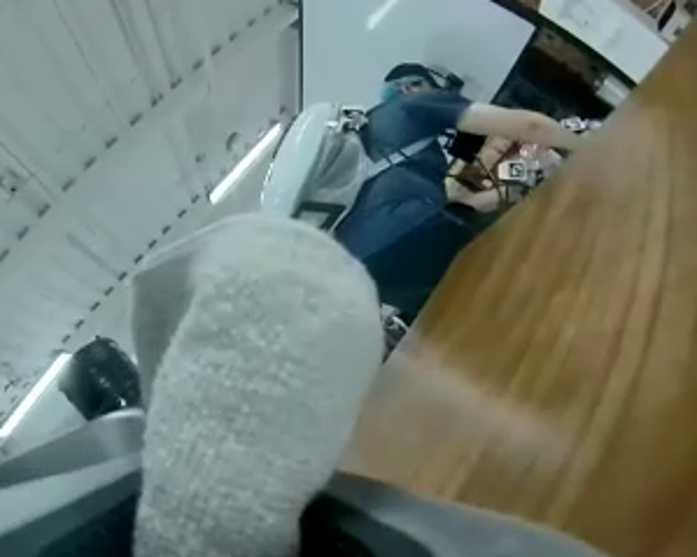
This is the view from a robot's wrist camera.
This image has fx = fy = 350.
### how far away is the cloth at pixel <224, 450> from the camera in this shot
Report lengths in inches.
approx. 2.6 in

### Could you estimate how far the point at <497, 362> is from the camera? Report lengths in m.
approx. 0.308 m

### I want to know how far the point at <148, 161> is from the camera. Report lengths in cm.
approx. 266.5 cm

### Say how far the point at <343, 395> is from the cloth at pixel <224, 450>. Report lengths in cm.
approx. 2.8 cm

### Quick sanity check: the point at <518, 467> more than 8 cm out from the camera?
yes

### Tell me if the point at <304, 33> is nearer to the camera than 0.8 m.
no

